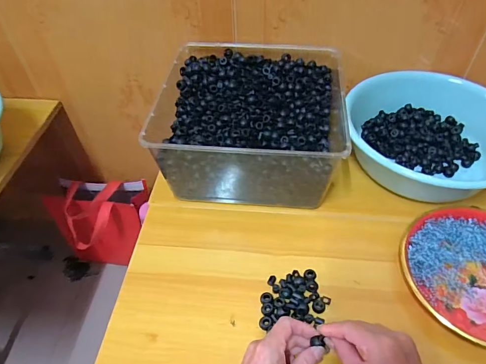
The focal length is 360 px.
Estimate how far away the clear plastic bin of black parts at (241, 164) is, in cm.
64.3
